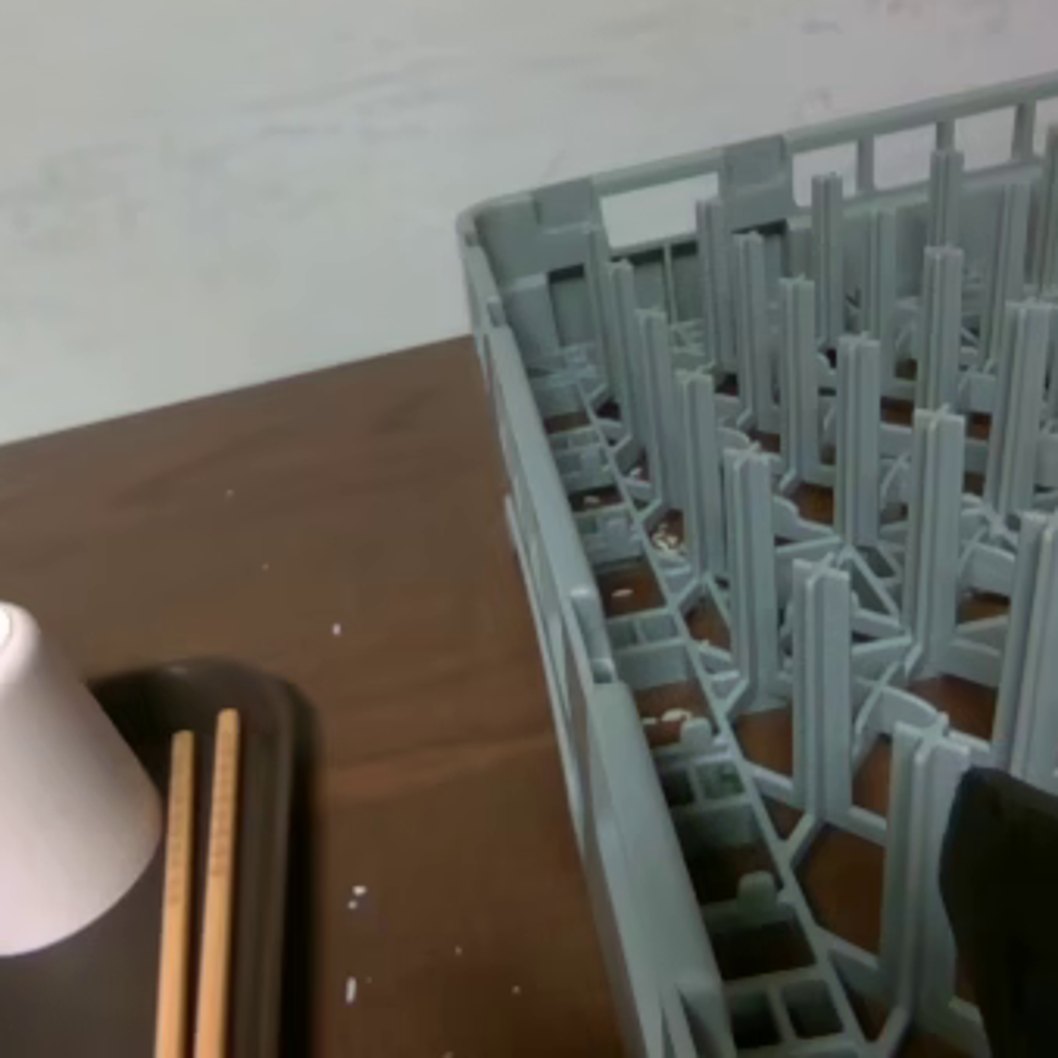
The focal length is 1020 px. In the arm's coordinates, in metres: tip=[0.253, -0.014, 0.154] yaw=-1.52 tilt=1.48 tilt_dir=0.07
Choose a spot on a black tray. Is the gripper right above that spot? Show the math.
Black tray: pixel (57, 1000)
Going straight down, the gripper lands: below the image
Offset right in the image ≈ -0.142 m
Offset up in the image ≈ 0.105 m
Image right, in the arm's axes = (cos(yaw), sin(yaw)) = (cos(-1.52), sin(-1.52)) = (0.051, -0.999)
Image up, in the arm's axes = (-sin(yaw), cos(yaw)) = (0.999, 0.051)
Move = offset right * image right + offset up * image up = -0.142 * (0.051, -0.999) + 0.105 * (0.999, 0.051) = (0.098, 0.147) m
Target = tip + move = (0.253, -0.014) + (0.098, 0.147) = (0.351, 0.133) m
Length of the move = sqrt(0.098^2 + 0.147^2) = 0.177 m
Lined up (within 0.02 m)? 0.177 >= 0.02, so no
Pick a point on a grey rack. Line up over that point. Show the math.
Grey rack: pixel (1031, 313)
Going straight down, the gripper lands: below the image
Offset right in the image ≈ 0.173 m
Offset up in the image ≈ 0.232 m
Image right, in the arm's axes = (cos(yaw), sin(yaw)) = (cos(-1.52), sin(-1.52)) = (0.051, -0.999)
Image up, in the arm's axes = (-sin(yaw), cos(yaw)) = (0.999, 0.051)
Move = offset right * image right + offset up * image up = 0.173 * (0.051, -0.999) + 0.232 * (0.999, 0.051) = (0.241, -0.161) m
Target = tip + move = (0.253, -0.014) + (0.241, -0.161) = (0.494, -0.175) m
Length of the move = sqrt(0.241^2 + (-0.161)^2) = 0.290 m
Lined up already (within 0.02 m)? 0.290 >= 0.02, so no
